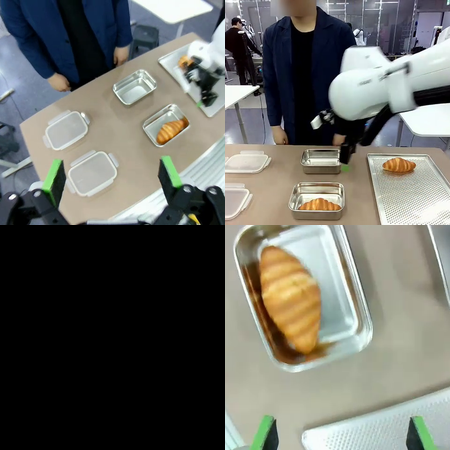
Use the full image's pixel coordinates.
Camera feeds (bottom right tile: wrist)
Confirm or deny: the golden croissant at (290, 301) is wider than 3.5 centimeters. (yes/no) yes
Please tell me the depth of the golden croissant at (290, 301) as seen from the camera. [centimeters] 26.0 centimeters
